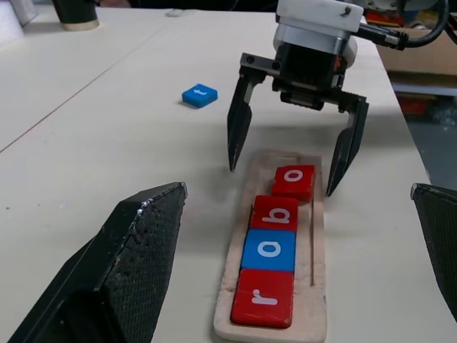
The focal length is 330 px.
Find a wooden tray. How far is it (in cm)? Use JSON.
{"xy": [307, 331], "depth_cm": 18.6}
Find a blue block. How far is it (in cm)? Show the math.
Location: (270, 249)
Edge pixels: (244, 248), (294, 251)
Apparent size = √((294 - 244)² + (251 - 248)²) = 50 px
Real size ≈ 3.3 cm
Depth = focal length · real size / apparent size = 330 · 3.3 / 50 = 21.8 cm
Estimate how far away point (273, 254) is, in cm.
21.5
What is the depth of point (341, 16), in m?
0.204
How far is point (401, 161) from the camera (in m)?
0.318
